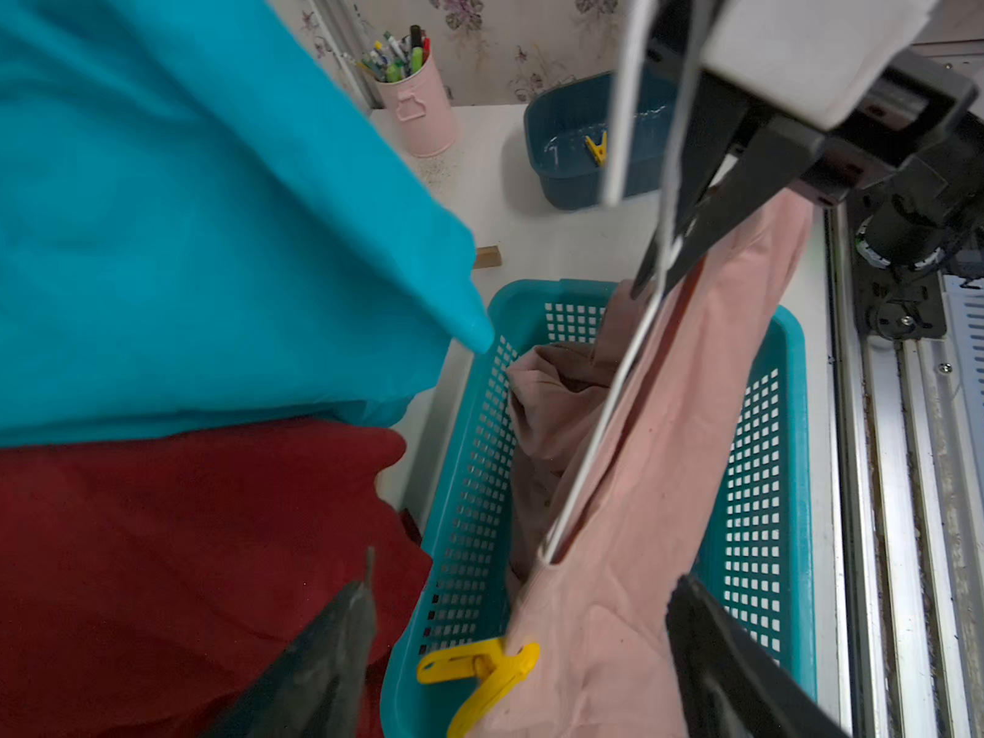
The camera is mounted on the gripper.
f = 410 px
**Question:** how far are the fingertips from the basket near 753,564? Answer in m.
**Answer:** ~0.286m

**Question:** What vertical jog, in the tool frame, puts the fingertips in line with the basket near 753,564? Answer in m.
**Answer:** down 0.175m

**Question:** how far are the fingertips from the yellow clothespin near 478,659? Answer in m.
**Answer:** ~0.104m

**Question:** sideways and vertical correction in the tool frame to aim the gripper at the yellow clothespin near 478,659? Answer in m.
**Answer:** left 0.019m, down 0.094m

